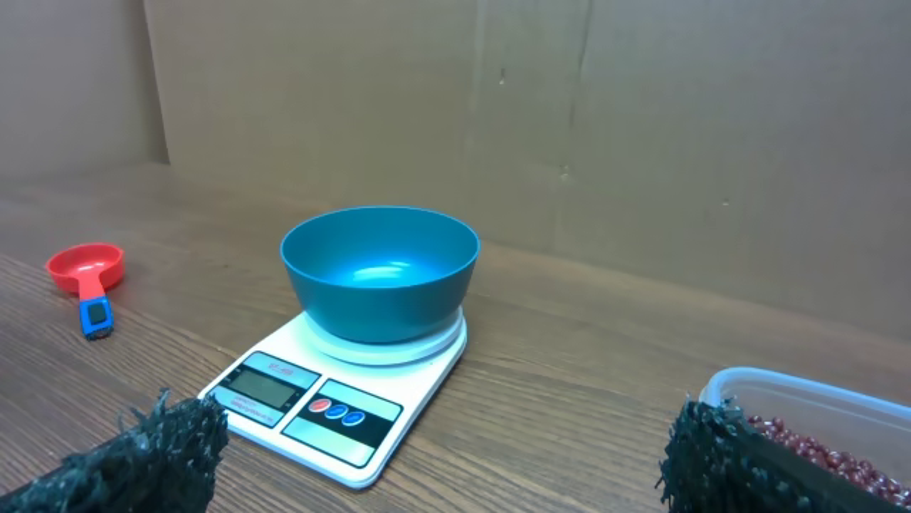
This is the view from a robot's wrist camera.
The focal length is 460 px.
How much farther forward along the gripper's axis is the scale near [323, 396] than the fingertips? A rough figure will do. Tell me briefly.
Answer: Roughly 19 centimetres ahead of the tips.
In gripper-forward terms, how far away is the bowl near [377, 258] from the tips? A rough figure will do. Tell me briefly.
Answer: Something like 35 centimetres.
sideways offset the scale near [323, 396] vs gripper
A rough figure will do. Tell me briefly.
Answer: 9 centimetres left or so.
L/R offset to the bowl near [377, 258] from the tips? A rough figure will do. Tell me briefly.
Answer: For the bowl near [377, 258]: 8 centimetres left.
